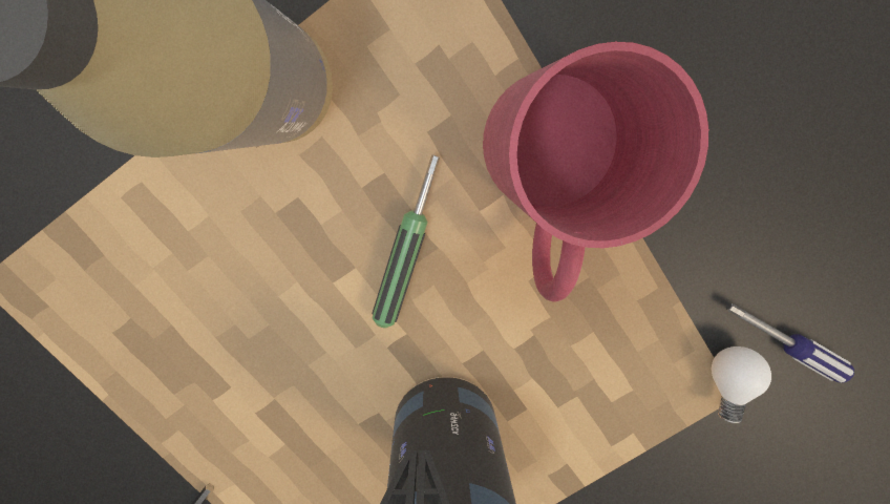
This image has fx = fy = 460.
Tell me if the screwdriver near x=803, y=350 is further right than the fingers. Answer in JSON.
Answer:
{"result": true}
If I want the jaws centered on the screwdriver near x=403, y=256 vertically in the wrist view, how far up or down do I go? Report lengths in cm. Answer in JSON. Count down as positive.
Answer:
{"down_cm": -3.0}
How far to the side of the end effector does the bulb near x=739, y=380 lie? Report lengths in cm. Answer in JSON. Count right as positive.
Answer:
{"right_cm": 18.6}
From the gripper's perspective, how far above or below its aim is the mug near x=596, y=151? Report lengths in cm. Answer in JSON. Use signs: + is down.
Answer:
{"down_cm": -8.8}
